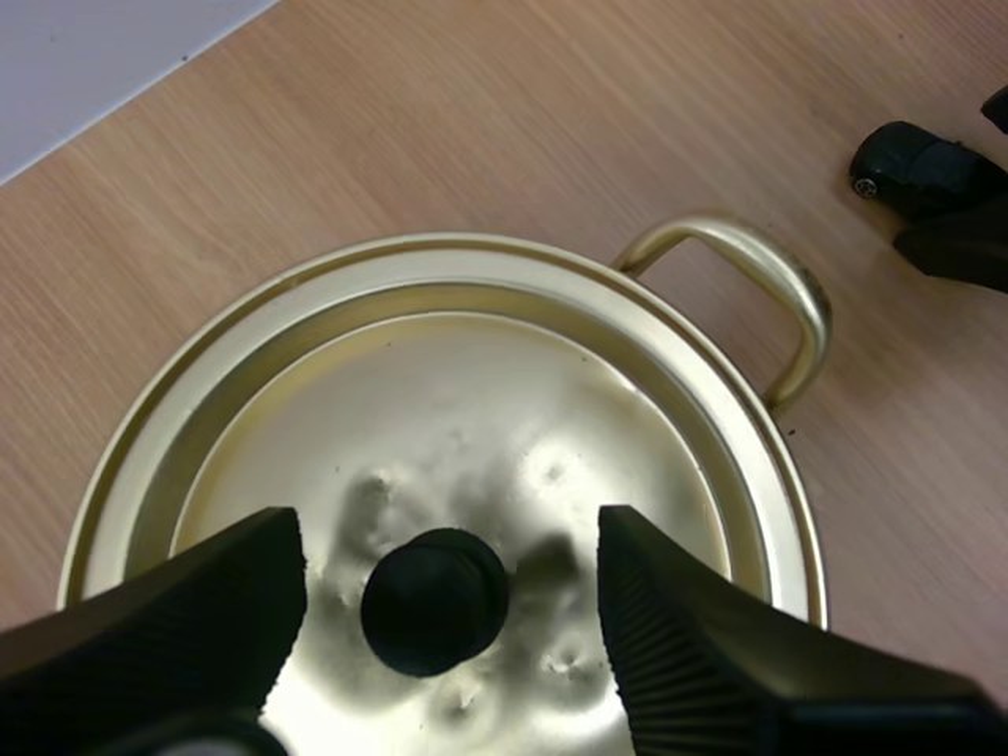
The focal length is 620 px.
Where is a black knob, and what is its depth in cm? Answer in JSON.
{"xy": [433, 599], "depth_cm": 11.7}
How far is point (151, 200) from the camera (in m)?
0.24
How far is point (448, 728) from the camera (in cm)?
13.9
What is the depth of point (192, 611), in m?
0.09
